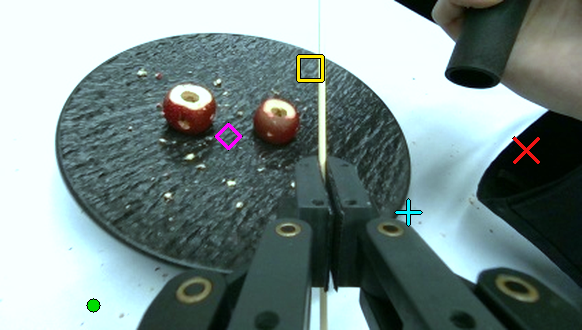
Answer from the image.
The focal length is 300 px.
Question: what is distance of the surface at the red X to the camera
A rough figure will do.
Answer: 18 cm.

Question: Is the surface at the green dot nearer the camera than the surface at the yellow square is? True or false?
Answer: True.

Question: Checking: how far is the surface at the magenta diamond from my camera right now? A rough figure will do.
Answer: 19 cm.

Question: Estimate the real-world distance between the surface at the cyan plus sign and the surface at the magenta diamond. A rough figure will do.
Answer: 13 cm.

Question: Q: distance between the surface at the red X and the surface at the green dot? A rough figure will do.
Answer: 24 cm.

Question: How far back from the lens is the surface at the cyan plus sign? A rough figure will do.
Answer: 19 cm.

